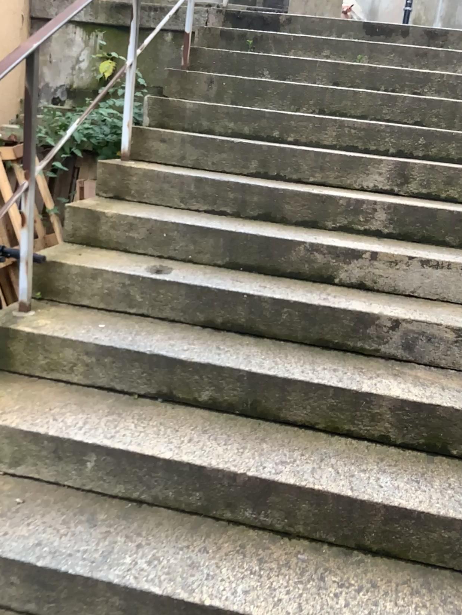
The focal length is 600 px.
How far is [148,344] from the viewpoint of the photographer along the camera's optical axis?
2024 millimetres

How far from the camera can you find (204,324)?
2256 millimetres

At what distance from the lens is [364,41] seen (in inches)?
157

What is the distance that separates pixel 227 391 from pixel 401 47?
301cm

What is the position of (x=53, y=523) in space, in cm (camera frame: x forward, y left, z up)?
(163, 48, -58)

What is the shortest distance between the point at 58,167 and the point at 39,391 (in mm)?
2288

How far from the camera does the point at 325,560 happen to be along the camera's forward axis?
5.29 ft

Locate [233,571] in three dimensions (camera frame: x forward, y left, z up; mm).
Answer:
(1533, -5, -667)

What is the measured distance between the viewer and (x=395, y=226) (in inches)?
105

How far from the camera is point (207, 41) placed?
3975 millimetres

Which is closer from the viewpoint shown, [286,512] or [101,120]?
[286,512]

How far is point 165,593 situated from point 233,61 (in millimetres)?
3224

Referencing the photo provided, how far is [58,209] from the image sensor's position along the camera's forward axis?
8.68ft

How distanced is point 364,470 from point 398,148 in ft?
6.37

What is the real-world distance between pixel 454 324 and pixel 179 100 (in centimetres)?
204

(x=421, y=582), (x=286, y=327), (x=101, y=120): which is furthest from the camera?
(x=101, y=120)

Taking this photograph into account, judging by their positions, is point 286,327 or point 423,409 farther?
point 286,327

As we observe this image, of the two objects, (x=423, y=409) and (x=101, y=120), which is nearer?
(x=423, y=409)

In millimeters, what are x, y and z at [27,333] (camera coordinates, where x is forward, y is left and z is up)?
(2060, 692, -88)

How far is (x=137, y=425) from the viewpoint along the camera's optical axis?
6.06ft

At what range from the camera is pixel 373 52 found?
153 inches

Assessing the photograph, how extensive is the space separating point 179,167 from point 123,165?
0.28 meters

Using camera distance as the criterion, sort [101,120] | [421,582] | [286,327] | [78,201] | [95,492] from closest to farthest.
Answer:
1. [421,582]
2. [95,492]
3. [286,327]
4. [78,201]
5. [101,120]
